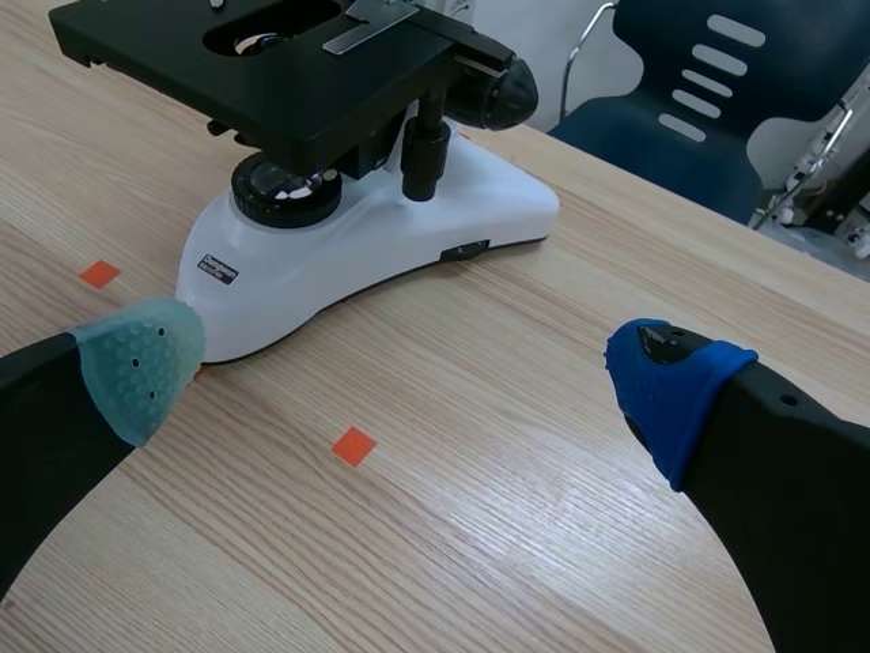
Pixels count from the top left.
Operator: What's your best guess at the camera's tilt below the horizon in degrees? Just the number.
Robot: 53
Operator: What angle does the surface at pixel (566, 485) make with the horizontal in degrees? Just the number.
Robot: 0
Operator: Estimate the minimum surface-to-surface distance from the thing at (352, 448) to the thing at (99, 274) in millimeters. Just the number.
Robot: 193
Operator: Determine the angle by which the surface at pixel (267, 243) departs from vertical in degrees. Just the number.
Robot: 56
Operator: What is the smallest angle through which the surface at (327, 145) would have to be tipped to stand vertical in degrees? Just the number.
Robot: 9
